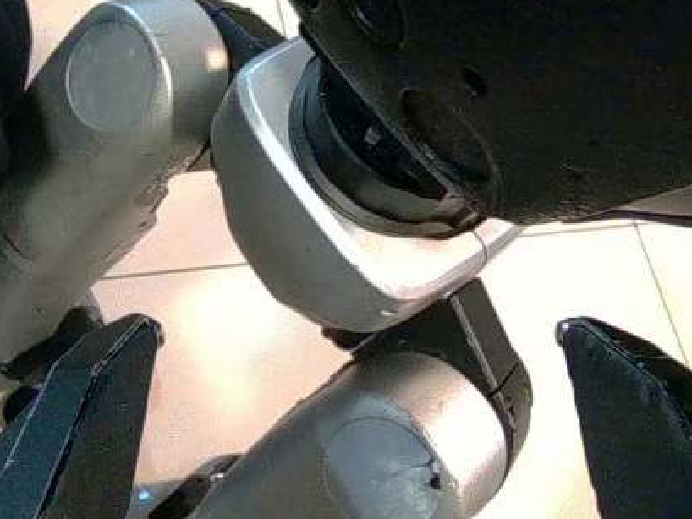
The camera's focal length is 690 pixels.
Distance of the point at (359, 217) from the lens? Reply in plain English. Its depth is about 20.5 cm.
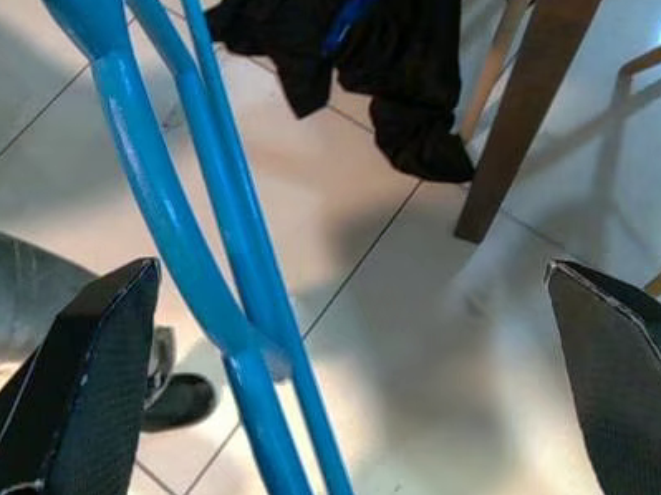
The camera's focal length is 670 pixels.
Distance of the point at (592, 249) from the lens? Reply in plain English. Its depth is about 91.7 cm.
